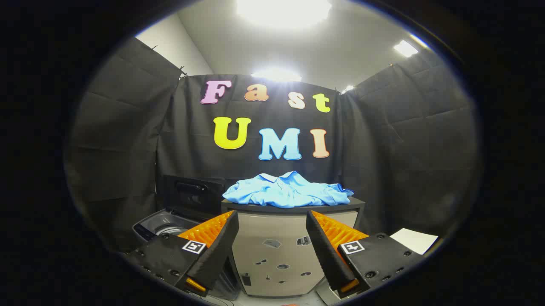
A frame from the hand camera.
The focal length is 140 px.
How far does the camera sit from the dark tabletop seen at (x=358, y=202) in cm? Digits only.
32.1
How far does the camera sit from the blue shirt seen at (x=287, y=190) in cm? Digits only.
43.3
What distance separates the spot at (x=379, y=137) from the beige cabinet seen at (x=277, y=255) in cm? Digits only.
113.9
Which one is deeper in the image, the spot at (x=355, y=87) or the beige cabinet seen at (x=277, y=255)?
spot at (x=355, y=87)
